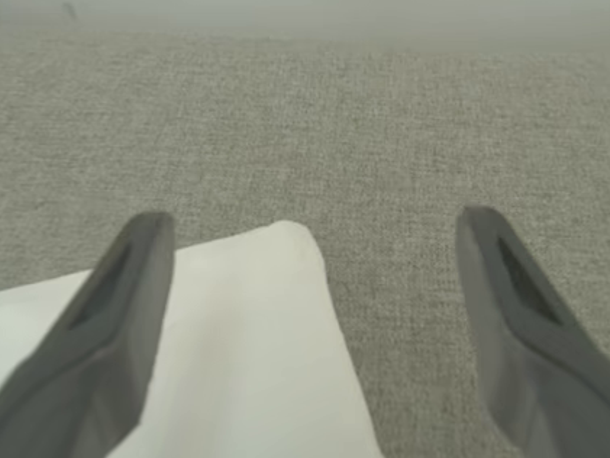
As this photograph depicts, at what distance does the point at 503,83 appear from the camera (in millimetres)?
205

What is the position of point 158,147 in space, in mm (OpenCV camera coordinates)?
(-38, -22, 191)

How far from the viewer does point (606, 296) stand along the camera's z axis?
0.150 metres

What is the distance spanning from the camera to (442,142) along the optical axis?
7.37 inches

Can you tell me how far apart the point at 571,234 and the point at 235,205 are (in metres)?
0.080

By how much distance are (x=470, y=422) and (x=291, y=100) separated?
106 millimetres

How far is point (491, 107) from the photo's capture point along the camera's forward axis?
19.6cm

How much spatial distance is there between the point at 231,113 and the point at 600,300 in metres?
0.108

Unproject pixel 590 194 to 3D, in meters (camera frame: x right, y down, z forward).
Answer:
(0.070, -0.008, 0.170)

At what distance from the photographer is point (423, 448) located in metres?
0.133

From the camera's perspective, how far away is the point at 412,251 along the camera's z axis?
16.2 centimetres

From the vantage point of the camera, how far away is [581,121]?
0.190 meters

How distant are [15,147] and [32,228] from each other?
3.3 centimetres

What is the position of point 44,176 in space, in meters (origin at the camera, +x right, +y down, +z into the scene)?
(-0.066, -0.014, 0.186)

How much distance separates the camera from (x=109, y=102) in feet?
0.677

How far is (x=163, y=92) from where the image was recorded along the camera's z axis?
0.208 m

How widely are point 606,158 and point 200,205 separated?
103 millimetres

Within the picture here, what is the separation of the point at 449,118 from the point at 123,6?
26.4cm
